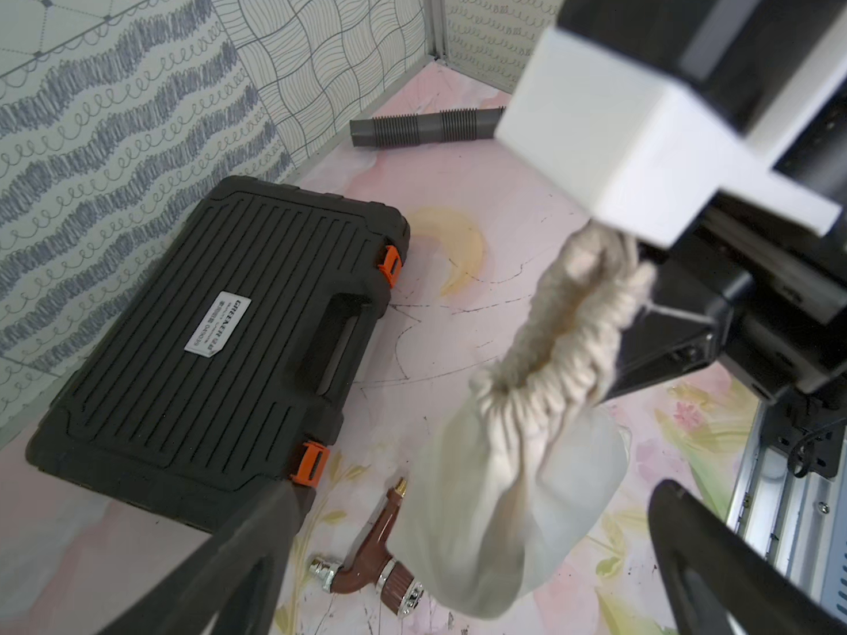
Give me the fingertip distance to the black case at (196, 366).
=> Approximately 42.7 cm.
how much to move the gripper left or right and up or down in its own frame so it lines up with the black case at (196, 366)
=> 28.9 cm to the left, 16.9 cm down.
